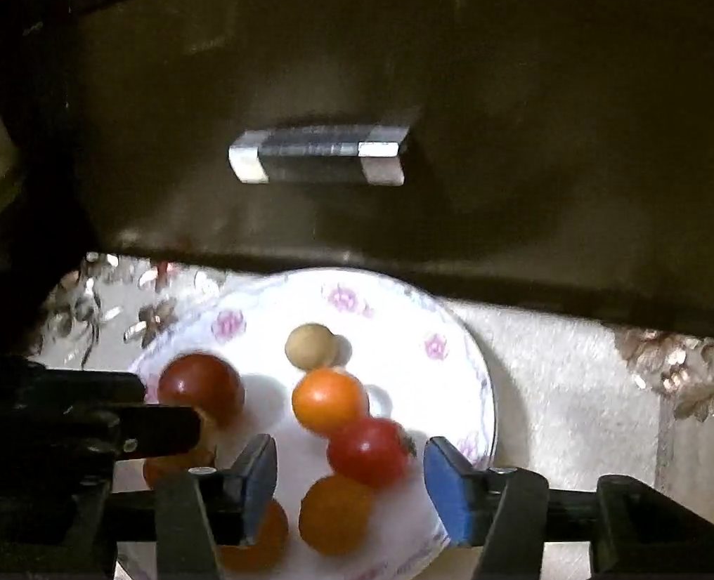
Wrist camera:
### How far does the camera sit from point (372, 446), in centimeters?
19.3 centimeters

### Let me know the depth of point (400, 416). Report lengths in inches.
8.9 inches

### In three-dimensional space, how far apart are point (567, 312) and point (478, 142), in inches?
4.1 inches

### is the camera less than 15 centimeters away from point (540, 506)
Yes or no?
yes

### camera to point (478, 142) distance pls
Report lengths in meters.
0.215 meters

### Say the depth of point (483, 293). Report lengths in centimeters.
27.1 centimeters

